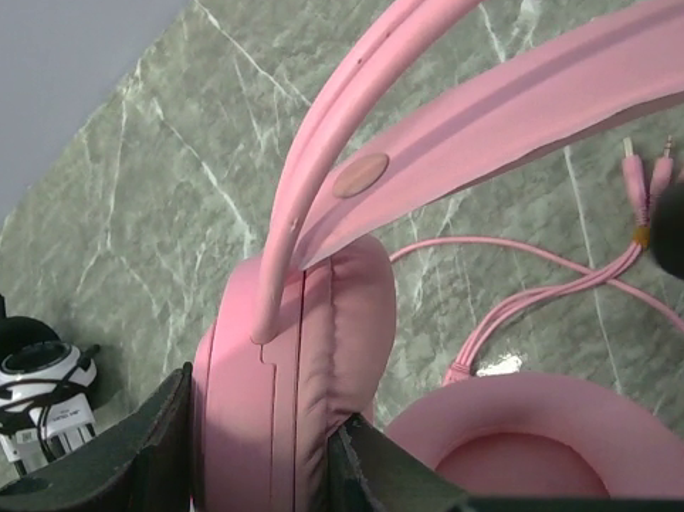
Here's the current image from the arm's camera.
With zero at the image's left edge, would a horizontal ruler reading at the earcup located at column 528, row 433 exceed one at the headset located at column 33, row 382? Answer: yes
If this photo were flipped upside down, would the pink headband appear below the headset? Answer: yes
Which direction of camera yaw, left or right, would take the earcup farther from the middle of the image? Answer: left
The headset should sit in the middle of the final image. Trimming is not allowed, only adding canvas: which side, right or left? Answer: left
If a depth map placed the headset at the distance where the earcup really is, would the mapped distance for the headset be too low or too high? Answer: too low
Scanning this photo from bottom to top, which do you reach first, the headset or the pink headband? Answer: the headset
